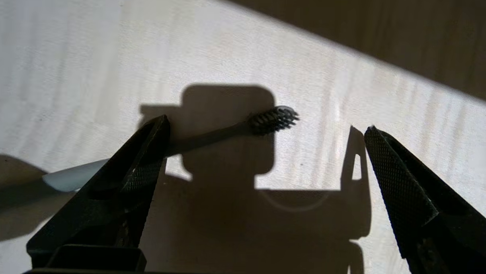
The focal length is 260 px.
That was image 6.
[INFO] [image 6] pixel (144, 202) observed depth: 9.0 cm
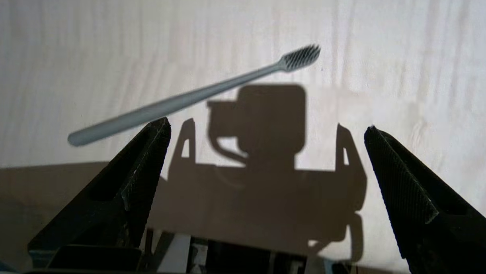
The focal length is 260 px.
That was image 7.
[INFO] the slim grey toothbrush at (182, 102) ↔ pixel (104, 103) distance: 5.8 cm
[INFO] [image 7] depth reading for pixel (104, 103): 18.8 cm
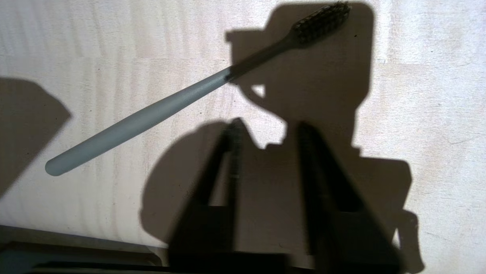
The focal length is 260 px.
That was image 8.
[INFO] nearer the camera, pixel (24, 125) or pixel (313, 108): pixel (313, 108)
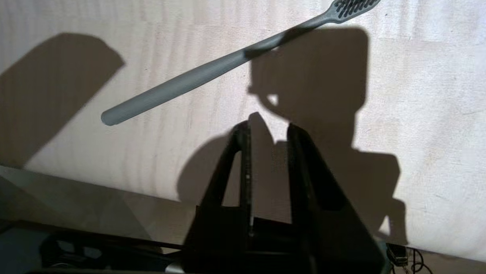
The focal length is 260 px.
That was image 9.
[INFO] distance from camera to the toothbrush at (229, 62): 15.2 cm
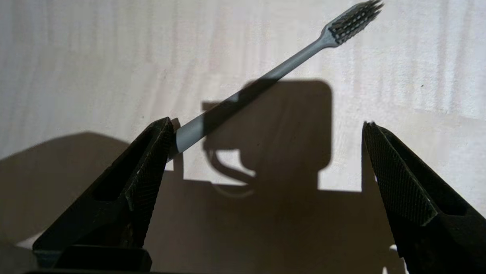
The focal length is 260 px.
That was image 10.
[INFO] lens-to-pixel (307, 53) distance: 12.7 cm
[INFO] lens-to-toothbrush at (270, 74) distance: 13.0 cm
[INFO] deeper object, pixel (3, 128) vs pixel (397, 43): pixel (3, 128)
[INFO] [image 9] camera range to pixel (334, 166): 15.4 cm
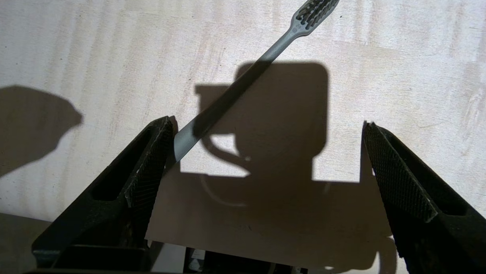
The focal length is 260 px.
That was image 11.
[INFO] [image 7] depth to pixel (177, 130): 18.6 cm
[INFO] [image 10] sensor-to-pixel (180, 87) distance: 13.6 cm
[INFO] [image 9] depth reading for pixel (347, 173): 15.3 cm
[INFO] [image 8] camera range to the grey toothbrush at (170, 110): 13.4 cm
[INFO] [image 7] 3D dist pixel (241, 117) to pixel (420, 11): 13.8 cm
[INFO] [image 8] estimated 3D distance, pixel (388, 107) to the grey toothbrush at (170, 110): 10.6 cm
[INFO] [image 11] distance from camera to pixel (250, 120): 13.0 cm
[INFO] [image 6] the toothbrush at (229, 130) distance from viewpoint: 12.1 cm
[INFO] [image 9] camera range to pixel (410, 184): 14.6 cm
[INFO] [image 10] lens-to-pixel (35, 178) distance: 14.9 cm
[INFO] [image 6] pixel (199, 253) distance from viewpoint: 12.2 cm
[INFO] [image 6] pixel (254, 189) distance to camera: 12.4 cm
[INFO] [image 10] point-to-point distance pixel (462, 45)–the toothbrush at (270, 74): 9.1 cm
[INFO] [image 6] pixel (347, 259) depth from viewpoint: 13.1 cm
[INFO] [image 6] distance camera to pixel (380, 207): 13.2 cm
